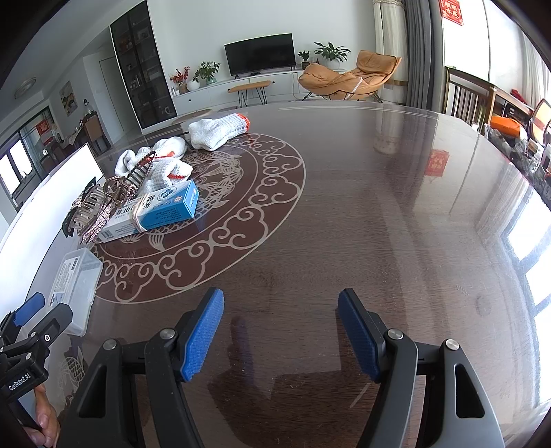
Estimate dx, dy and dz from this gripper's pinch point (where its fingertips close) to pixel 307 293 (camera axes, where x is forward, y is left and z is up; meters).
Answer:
(0.009, -0.017, -0.001)

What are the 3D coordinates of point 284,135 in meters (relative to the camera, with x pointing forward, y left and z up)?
(0.315, -0.008, 0.164)

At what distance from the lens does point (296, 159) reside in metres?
0.258

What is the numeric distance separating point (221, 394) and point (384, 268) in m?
0.139

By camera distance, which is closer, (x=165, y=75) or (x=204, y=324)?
(x=204, y=324)

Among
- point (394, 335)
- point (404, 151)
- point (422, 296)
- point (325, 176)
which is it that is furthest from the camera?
point (404, 151)

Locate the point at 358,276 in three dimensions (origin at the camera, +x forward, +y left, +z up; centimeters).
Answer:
(14.1, -5.5, -2.7)

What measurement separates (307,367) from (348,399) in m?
0.032

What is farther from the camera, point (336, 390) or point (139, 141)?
point (139, 141)

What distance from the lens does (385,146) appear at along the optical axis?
0.878ft

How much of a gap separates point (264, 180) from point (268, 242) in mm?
91

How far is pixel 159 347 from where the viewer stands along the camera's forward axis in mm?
62

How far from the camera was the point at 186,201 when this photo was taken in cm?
18.9

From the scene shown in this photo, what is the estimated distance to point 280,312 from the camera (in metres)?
0.132

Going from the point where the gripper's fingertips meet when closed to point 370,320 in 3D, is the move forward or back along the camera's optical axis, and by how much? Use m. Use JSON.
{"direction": "back", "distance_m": 0.048}

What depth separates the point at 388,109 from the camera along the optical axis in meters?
0.401

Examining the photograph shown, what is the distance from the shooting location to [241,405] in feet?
0.305

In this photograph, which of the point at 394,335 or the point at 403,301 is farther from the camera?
the point at 403,301

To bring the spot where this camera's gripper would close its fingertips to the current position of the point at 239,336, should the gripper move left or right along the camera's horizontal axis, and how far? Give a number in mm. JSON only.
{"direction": "left", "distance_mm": 27}

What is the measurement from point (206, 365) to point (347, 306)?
3.71 inches

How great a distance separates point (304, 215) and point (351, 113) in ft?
1.100

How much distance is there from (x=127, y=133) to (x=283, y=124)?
14.849 feet

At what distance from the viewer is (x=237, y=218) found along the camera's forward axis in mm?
196

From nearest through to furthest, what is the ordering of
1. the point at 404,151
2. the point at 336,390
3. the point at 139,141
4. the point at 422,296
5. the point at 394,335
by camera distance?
the point at 394,335
the point at 336,390
the point at 422,296
the point at 404,151
the point at 139,141

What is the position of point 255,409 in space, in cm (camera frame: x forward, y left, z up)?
(9.1, 1.4, -9.8)

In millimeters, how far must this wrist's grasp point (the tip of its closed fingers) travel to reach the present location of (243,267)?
43

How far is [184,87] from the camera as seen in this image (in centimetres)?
226.9
